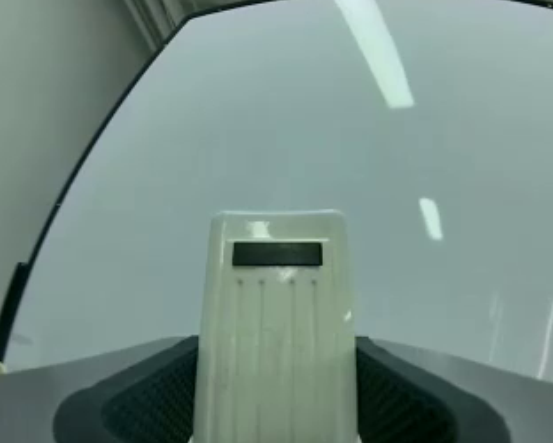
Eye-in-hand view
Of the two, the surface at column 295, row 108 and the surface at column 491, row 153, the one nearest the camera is the surface at column 491, row 153.
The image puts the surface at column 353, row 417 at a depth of 81 mm.
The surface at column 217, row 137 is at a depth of 268 mm.
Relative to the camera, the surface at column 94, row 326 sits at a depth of 235 mm.
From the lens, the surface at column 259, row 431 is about 80 mm away.
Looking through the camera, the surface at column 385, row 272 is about 166 mm away.
